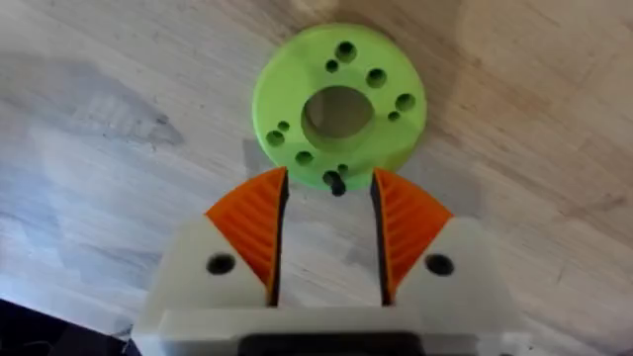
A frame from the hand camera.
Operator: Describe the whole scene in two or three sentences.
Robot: A gripper with two orange, ridged fingertips on pale mounts reaches over a light wooden surface. Just beyond the fingertips lies a bright green ring with a large central opening and smaller holes around it. A small dark peg-like piece sticks out of the hole nearest the gripper.
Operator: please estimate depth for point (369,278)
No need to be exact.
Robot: approximately 273 mm
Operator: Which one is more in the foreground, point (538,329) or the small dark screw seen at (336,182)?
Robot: the small dark screw seen at (336,182)
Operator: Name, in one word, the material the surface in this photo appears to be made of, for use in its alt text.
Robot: Wood
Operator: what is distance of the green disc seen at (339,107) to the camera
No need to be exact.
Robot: approximately 202 mm
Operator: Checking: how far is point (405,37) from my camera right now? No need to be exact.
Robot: approximately 183 mm
